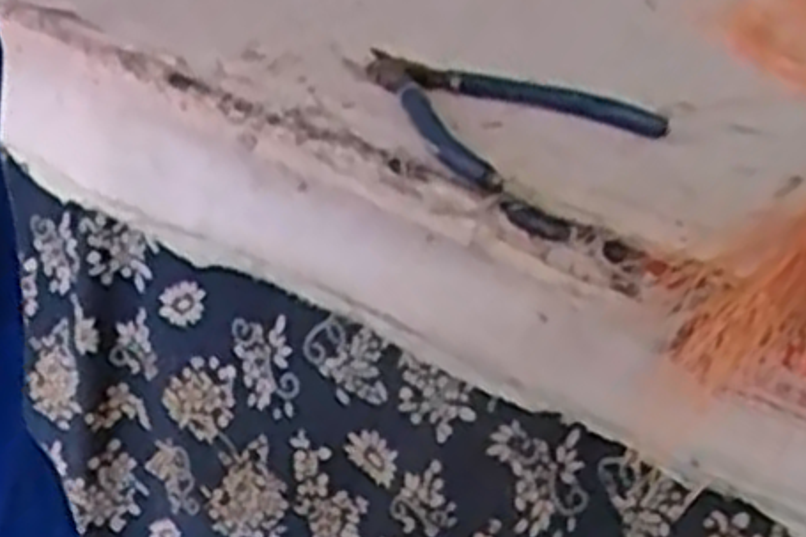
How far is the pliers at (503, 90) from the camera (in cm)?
55.2
